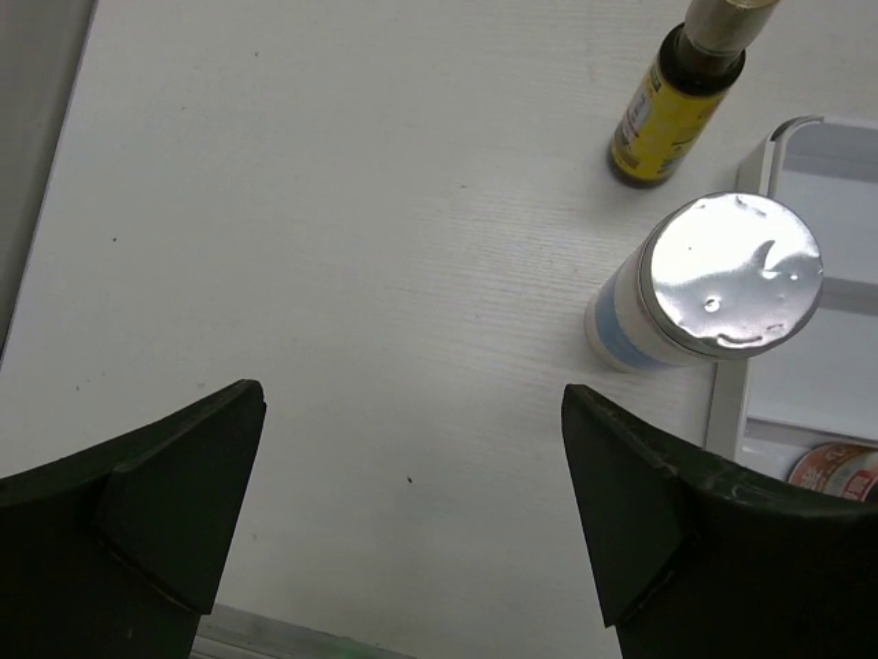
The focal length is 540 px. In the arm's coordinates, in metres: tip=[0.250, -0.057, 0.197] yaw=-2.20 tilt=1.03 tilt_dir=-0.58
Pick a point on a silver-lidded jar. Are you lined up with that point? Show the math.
Silver-lidded jar: at (723, 282)
Going straight down, the gripper lands at: (448, 405)
Offset right in the image ≈ 0.103 m
Offset up in the image ≈ 0.039 m
Image right, in the arm's axes = (cos(yaw), sin(yaw)) = (cos(-2.20), sin(-2.20)) = (-0.589, -0.808)
Image up, in the arm's axes = (-sin(yaw), cos(yaw)) = (0.808, -0.589)
Move = offset right * image right + offset up * image up = 0.103 * (-0.589, -0.808) + 0.039 * (0.808, -0.589) = (-0.029, -0.106) m
New position = tip + move = (0.250, -0.057) + (-0.029, -0.106) = (0.221, -0.163) m
Length of the move = sqrt((-0.029)^2 + (-0.106)^2) = 0.110 m
Lined up (within 0.02 m)? 0.110 >= 0.02, so no
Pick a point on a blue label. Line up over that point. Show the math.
Blue label: at (613, 339)
Going straight down, the gripper lands at: (448, 405)
Offset right in the image ≈ 0.085 m
Offset up in the image ≈ 0.031 m
Image right, in the arm's axes = (cos(yaw), sin(yaw)) = (cos(-2.20), sin(-2.20)) = (-0.589, -0.808)
Image up, in the arm's axes = (-sin(yaw), cos(yaw)) = (0.808, -0.589)
Move = offset right * image right + offset up * image up = 0.085 * (-0.589, -0.808) + 0.031 * (0.808, -0.589) = (-0.025, -0.087) m
New position = tip + move = (0.250, -0.057) + (-0.025, -0.087) = (0.225, -0.144) m
Length of the move = sqrt((-0.025)^2 + (-0.087)^2) = 0.091 m
Lined up to begin with (within 0.02 m)? 0.091 >= 0.02, so no
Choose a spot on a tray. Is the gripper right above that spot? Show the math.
Tray: at (788, 401)
Going straight down, the gripper lands at: (448, 405)
Offset right in the image ≈ 0.196 m
Offset up in the image ≈ 0.002 m
Image right, in the arm's axes = (cos(yaw), sin(yaw)) = (cos(-2.20), sin(-2.20)) = (-0.589, -0.808)
Image up, in the arm's axes = (-sin(yaw), cos(yaw)) = (0.808, -0.589)
Move = offset right * image right + offset up * image up = 0.196 * (-0.589, -0.808) + 0.002 * (0.808, -0.589) = (-0.114, -0.160) m
New position = tip + move = (0.250, -0.057) + (-0.114, -0.160) = (0.136, -0.217) m
Length of the move = sqrt((-0.114)^2 + (-0.160)^2) = 0.196 m
Lined up (within 0.02 m)? 0.196 >= 0.02, so no
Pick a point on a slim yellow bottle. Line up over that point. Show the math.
Slim yellow bottle: at (696, 67)
Going straight down, the gripper lands at: (448, 405)
Offset right in the image ≈ 0.113 m
Offset up in the image ≈ 0.140 m
Image right, in the arm's axes = (cos(yaw), sin(yaw)) = (cos(-2.20), sin(-2.20)) = (-0.589, -0.808)
Image up, in the arm's axes = (-sin(yaw), cos(yaw)) = (0.808, -0.589)
Move = offset right * image right + offset up * image up = 0.113 * (-0.589, -0.808) + 0.140 * (0.808, -0.589) = (0.047, -0.174) m
New position = tip + move = (0.250, -0.057) + (0.047, -0.174) = (0.297, -0.231) m
Length of the move = sqrt(0.047^2 + (-0.174)^2) = 0.180 m
Lined up to begin with (within 0.02 m)? 0.180 >= 0.02, so no
